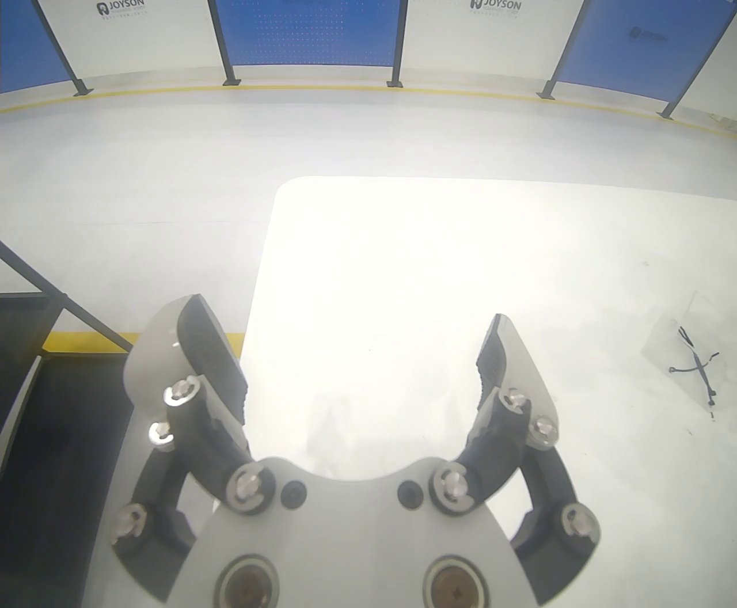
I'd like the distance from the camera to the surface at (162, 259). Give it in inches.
Somewhere near 47.6 inches.
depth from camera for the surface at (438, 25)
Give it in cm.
Depth: 203.5 centimeters.
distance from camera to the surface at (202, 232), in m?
Around 1.307 meters.
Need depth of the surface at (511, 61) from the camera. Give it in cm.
222.8 centimeters or so.
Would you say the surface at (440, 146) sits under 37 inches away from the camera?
No
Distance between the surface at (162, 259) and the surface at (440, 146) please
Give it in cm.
~178.5 centimeters
